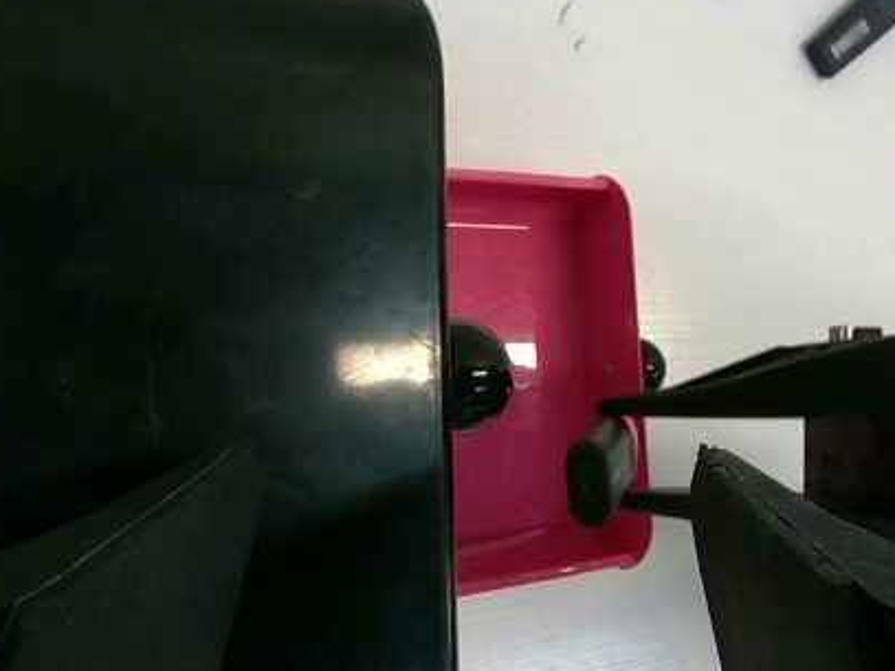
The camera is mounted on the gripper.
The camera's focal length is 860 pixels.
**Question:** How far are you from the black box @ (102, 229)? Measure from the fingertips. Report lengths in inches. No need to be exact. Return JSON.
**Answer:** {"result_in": 3}

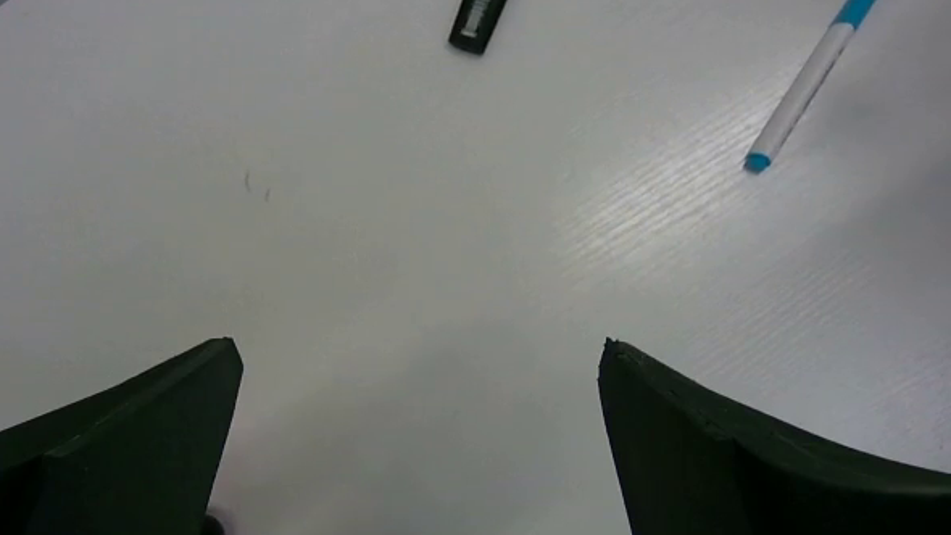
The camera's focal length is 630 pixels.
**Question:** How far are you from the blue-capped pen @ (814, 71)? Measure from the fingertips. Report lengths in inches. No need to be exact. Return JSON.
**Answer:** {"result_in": 13}

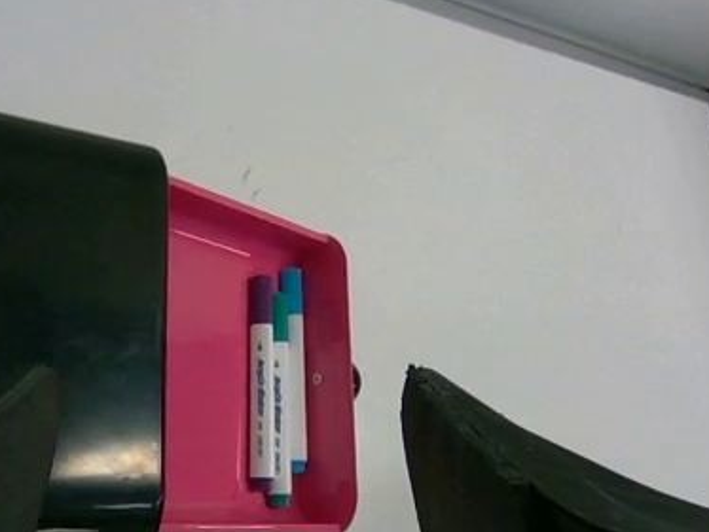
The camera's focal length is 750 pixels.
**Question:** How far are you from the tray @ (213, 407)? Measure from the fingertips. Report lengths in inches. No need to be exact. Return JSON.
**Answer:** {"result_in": 10}

